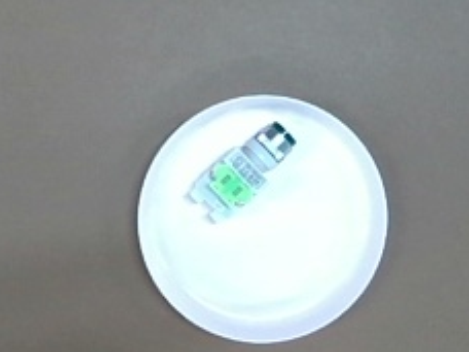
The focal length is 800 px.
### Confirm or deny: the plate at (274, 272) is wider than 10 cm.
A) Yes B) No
A

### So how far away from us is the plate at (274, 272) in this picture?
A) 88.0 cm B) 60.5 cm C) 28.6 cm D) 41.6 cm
B

